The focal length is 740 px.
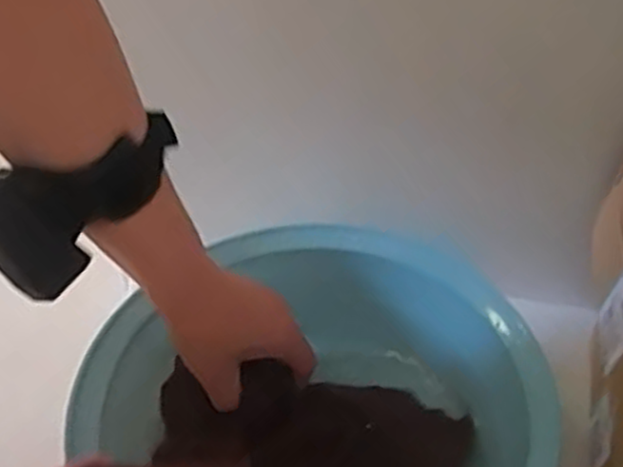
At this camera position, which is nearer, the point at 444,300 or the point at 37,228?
the point at 37,228

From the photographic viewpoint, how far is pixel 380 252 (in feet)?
1.772

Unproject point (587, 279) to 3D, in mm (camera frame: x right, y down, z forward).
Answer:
(254, 42, 648)

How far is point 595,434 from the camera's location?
1.704ft

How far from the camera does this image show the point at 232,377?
18.56 inches

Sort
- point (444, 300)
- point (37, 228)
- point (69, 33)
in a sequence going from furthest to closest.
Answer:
point (444, 300) > point (37, 228) > point (69, 33)

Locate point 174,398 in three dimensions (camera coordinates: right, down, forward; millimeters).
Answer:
(-88, 110, 502)

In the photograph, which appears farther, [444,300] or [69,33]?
[444,300]

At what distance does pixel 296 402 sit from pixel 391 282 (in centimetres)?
11.2

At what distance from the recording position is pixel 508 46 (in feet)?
2.241

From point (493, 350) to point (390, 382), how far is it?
104mm

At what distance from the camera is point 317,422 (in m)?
0.518

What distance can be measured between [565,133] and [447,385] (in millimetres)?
281

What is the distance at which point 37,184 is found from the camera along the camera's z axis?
0.374m

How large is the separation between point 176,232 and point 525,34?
40.7 centimetres

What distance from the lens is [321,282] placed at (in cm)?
59.0

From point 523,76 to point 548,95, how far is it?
30mm

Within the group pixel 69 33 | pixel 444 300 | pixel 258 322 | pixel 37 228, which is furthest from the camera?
pixel 444 300

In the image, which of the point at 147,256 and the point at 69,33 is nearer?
the point at 69,33

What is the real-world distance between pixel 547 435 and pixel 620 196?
0.577 ft

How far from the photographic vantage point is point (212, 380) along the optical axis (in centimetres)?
46.5

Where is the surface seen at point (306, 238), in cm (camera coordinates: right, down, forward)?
(-0.1, 0.4, 55.1)

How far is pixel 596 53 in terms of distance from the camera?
0.609 metres
